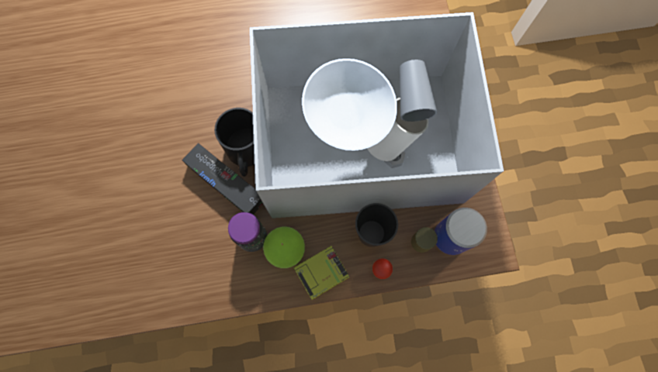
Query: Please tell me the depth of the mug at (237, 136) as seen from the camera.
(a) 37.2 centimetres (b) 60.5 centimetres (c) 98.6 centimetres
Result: c
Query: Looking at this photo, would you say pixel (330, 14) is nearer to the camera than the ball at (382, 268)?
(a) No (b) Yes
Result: a
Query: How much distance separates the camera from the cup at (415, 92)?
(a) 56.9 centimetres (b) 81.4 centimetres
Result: b
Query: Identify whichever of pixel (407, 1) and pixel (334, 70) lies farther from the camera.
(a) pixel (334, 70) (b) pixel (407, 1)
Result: b
